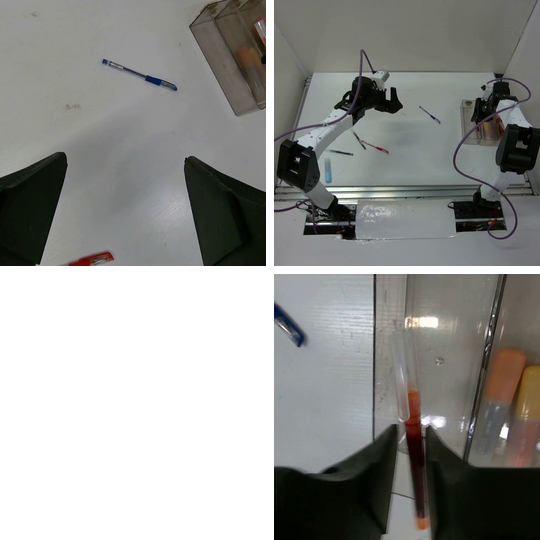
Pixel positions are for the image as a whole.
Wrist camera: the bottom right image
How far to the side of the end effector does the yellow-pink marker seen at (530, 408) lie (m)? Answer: To line the gripper up with the yellow-pink marker seen at (530, 408), it needs to move 0.097 meters right.
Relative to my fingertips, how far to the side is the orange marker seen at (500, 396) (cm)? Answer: The sideways correction needed to align the end effector with the orange marker seen at (500, 396) is 7.4 centimeters right.
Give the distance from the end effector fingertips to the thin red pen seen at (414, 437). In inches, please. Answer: The thin red pen seen at (414, 437) is located 0.3 inches from the end effector's fingertips.
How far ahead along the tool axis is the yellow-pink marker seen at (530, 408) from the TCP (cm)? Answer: For the fingertips to be even with the yellow-pink marker seen at (530, 408), the arm must advance 3.4 centimeters.
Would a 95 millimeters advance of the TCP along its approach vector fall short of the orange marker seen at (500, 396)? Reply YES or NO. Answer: NO
